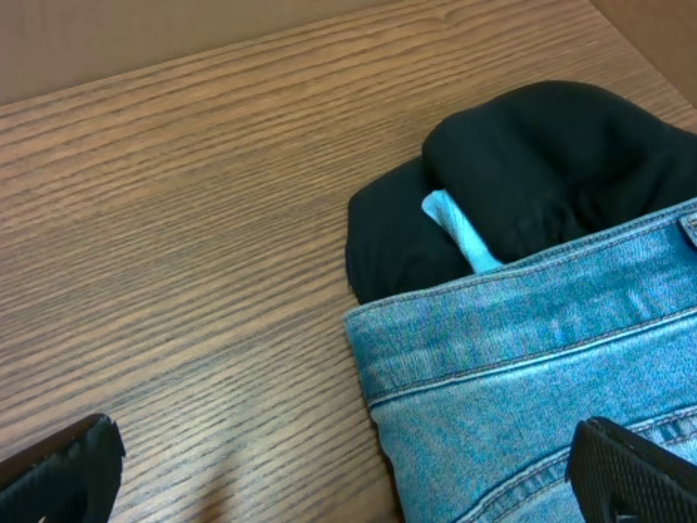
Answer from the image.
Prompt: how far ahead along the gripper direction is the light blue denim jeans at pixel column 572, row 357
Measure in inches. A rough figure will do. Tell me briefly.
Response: 3 in ahead.

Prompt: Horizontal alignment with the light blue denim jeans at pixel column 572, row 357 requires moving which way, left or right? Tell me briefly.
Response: That's right.

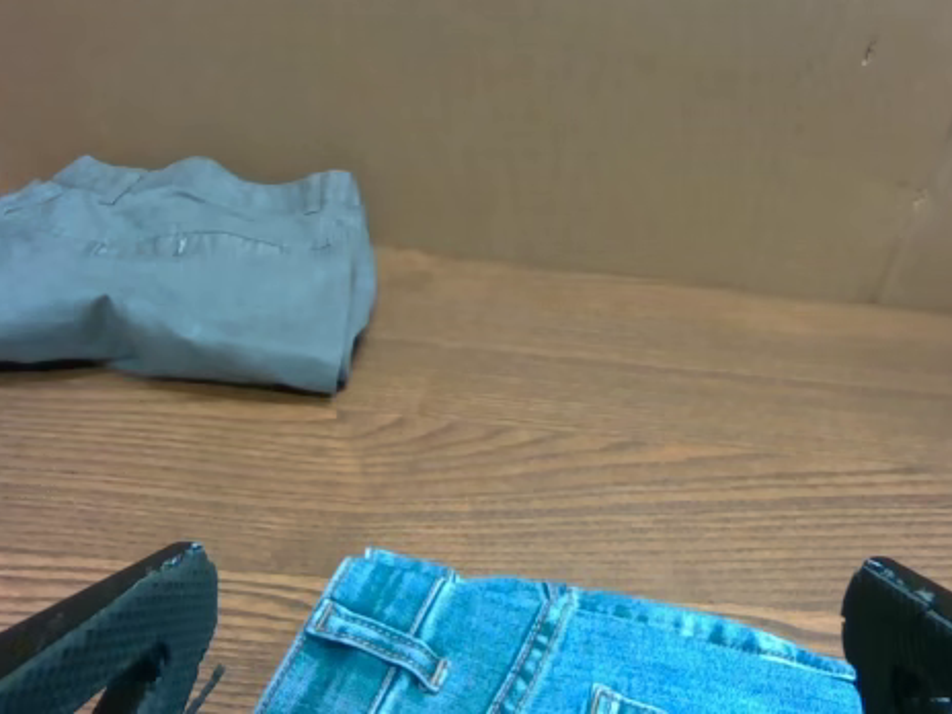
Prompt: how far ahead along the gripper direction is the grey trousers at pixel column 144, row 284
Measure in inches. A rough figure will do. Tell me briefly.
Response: 12 in ahead.

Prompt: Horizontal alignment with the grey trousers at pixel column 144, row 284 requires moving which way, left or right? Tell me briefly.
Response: That's left.

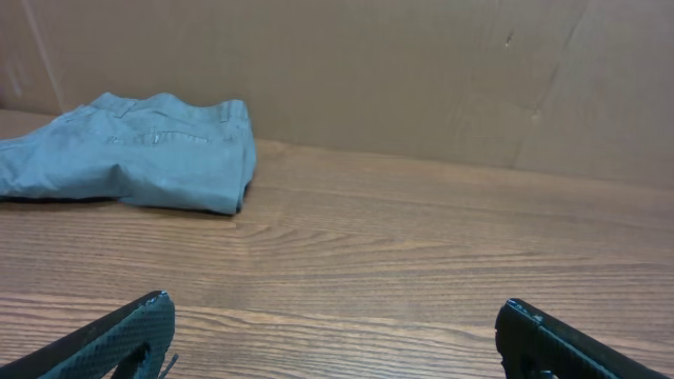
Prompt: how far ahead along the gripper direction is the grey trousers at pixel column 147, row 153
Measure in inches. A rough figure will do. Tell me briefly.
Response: 13 in ahead.

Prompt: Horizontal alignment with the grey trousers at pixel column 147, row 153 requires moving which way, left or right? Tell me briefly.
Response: That's left.

